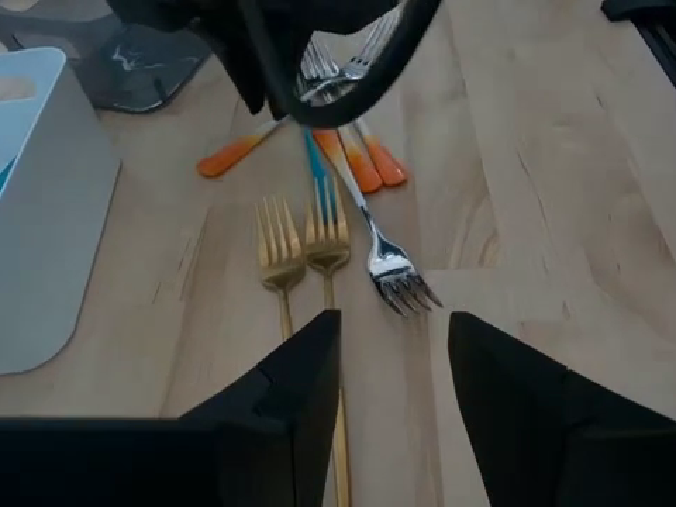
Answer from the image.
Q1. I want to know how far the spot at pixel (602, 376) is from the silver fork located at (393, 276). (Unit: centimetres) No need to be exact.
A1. 12cm

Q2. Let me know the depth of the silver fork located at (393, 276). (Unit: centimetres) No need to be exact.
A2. 26cm

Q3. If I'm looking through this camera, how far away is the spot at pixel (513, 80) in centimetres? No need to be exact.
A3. 35cm

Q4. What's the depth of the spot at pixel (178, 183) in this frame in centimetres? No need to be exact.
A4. 33cm

